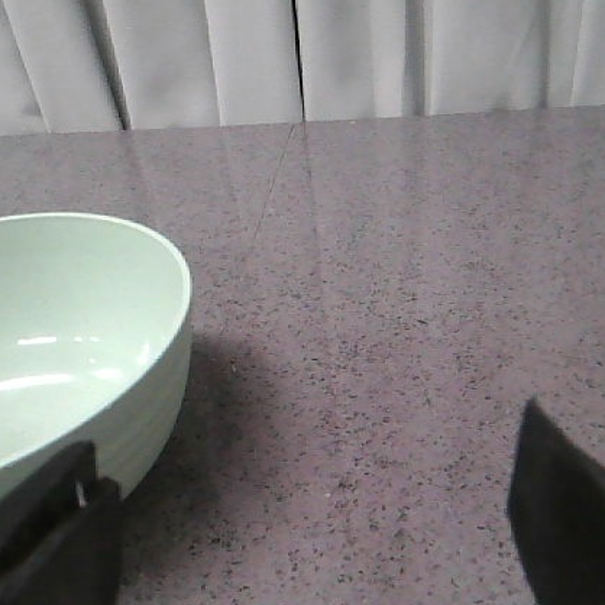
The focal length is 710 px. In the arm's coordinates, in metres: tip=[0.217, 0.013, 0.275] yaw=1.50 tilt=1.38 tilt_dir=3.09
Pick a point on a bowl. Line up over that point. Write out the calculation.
Bowl: pixel (5, 340)
Going straight down, the gripper lands: below the picture
Gap right in the picture ≈ -0.179 m
Gap up in the picture ≈ 0.237 m
Picture right, in the arm's axes = (cos(yaw), sin(yaw)) = (cos(1.50), sin(1.50)) = (0.071, 0.997)
Picture up, in the arm's axes = (-sin(yaw), cos(yaw)) = (-0.997, 0.071)
Move = gap right * picture right + gap up * picture up = -0.179 * (0.071, 0.997) + 0.237 * (-0.997, 0.071) = (-0.249, -0.162) m
New position = tip + move = (0.217, 0.013) + (-0.249, -0.162) = (-0.032, -0.149) m
Length of the move = sqrt((-0.249)^2 + (-0.162)^2) = 0.297 m
Lined up already (within 0.02 m)? 0.297 >= 0.02, so no
